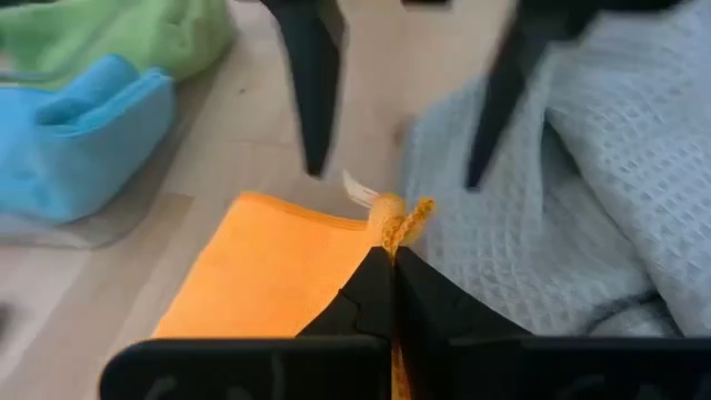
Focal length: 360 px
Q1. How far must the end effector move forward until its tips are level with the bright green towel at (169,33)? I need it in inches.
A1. 7.4 in

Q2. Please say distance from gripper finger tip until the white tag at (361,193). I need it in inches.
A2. 3.5 in

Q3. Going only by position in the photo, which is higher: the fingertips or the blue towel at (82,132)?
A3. The blue towel at (82,132)

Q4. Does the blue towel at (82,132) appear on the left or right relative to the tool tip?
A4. Left

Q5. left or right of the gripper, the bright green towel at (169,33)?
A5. Left

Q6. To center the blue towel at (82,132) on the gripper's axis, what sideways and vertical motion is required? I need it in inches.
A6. Left: 6.0 in, up: 1.1 in

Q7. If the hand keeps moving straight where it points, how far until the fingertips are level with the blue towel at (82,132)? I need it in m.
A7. 0.086 m

